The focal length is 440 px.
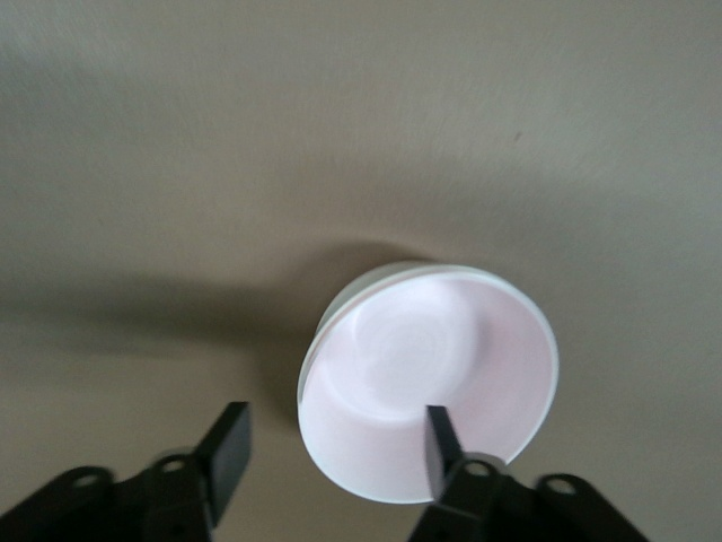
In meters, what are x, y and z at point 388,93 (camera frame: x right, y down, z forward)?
(0.011, -0.082, 0.196)

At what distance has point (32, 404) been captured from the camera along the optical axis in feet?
0.70

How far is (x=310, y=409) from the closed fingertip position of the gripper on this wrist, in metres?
0.04

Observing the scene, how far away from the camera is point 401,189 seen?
21.0 cm

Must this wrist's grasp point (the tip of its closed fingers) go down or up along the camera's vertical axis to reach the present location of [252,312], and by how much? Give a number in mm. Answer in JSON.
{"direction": "up", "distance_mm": 44}

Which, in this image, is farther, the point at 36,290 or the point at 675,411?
the point at 675,411

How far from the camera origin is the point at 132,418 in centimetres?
22.5

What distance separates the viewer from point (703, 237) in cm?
24.8

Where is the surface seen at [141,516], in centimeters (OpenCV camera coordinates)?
(-5.1, 5.5, 9.8)

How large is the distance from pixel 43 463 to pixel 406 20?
0.28 metres

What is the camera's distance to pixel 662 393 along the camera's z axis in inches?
11.06

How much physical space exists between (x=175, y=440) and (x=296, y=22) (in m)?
0.21

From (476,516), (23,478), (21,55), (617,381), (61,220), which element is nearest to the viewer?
(476,516)

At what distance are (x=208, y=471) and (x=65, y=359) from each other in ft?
0.44

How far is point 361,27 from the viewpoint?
0.609ft

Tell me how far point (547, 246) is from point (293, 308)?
0.14m

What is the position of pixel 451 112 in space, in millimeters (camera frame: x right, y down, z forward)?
(41, -76, 203)

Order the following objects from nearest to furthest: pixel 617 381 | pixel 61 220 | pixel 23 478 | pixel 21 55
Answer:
pixel 21 55 → pixel 61 220 → pixel 23 478 → pixel 617 381

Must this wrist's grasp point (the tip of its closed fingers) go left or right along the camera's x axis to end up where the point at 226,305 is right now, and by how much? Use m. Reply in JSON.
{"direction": "left", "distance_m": 0.057}

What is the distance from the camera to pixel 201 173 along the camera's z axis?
0.634 feet

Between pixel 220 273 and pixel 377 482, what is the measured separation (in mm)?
127

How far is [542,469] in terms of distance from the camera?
287 millimetres

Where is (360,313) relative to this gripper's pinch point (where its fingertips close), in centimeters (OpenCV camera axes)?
(0.8, -4.4, 4.7)

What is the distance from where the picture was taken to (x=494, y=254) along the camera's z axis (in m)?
0.23

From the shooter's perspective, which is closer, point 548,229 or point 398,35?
point 398,35

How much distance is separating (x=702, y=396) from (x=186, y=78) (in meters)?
0.36

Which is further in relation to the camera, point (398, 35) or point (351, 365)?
point (351, 365)
